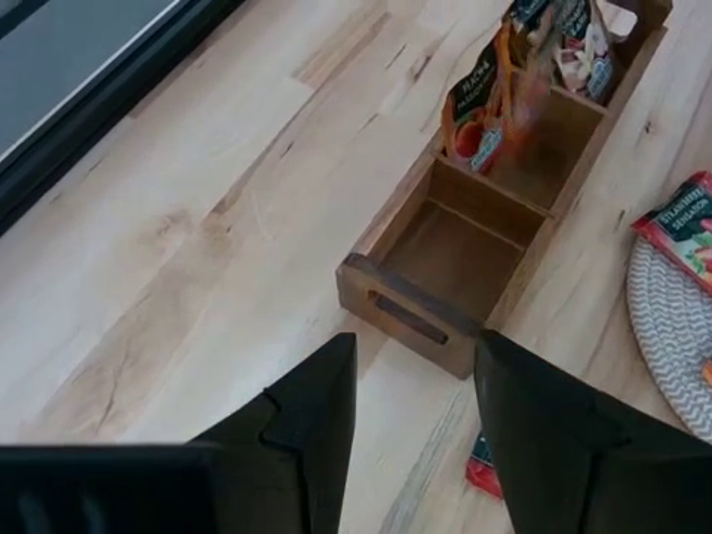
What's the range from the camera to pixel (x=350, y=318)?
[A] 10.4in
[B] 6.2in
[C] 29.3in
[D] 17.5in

A

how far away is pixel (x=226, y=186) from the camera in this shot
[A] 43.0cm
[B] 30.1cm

B

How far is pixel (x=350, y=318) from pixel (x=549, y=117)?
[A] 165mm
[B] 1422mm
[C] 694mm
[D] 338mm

A

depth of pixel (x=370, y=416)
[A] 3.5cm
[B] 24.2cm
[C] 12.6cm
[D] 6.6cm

B

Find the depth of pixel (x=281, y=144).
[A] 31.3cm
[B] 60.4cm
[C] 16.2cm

A

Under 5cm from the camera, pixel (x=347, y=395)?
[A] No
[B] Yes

A

